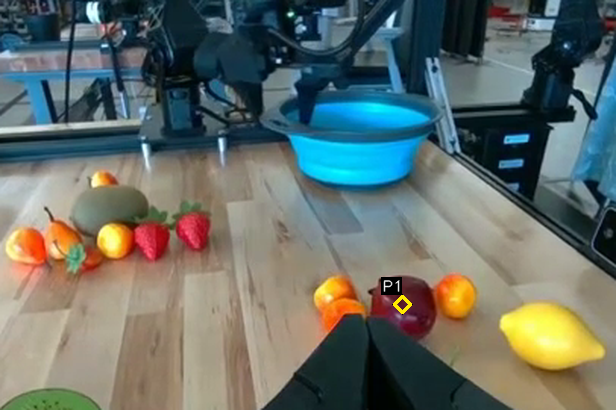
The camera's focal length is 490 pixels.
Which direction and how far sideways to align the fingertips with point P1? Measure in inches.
Right: 1.8 inches

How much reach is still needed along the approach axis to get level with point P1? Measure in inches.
8.3 inches

